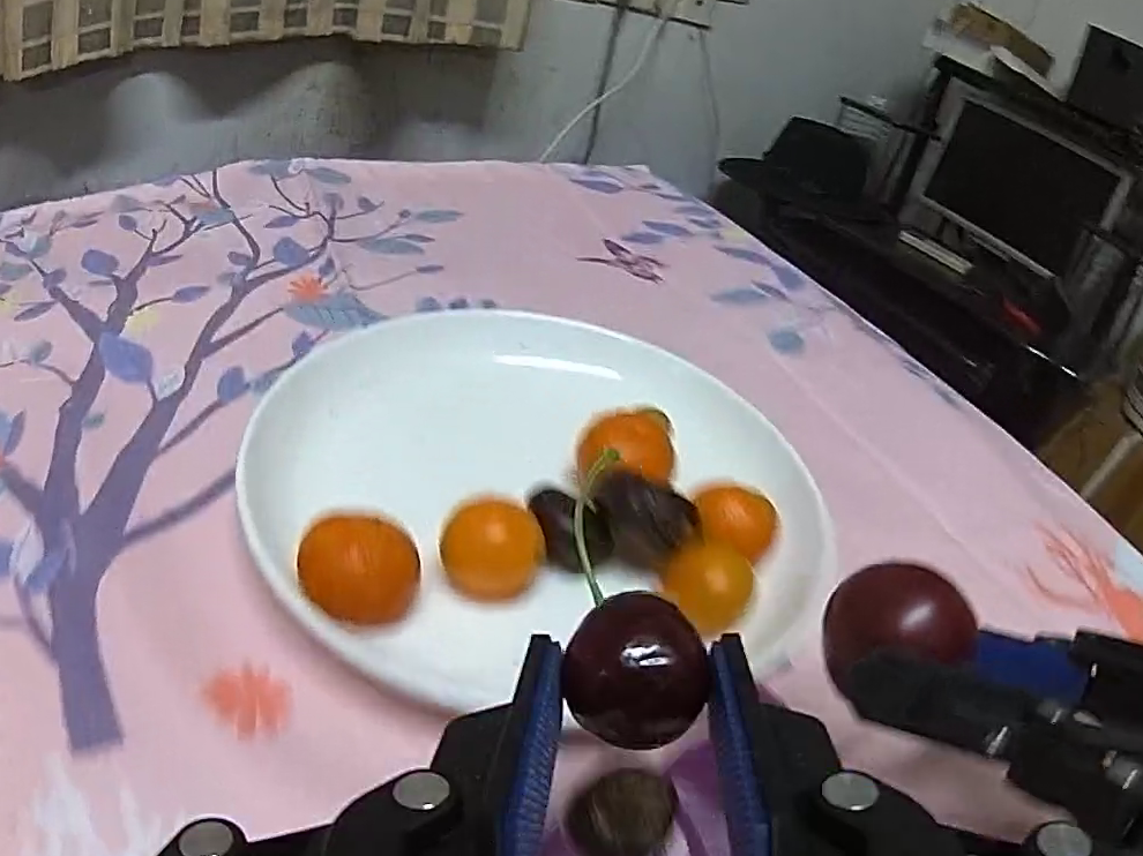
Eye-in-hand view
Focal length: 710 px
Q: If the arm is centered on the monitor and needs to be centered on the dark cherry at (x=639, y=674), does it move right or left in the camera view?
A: left
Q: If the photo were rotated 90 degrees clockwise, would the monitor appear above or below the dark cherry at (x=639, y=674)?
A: below
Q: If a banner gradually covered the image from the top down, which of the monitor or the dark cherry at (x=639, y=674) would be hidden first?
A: the monitor
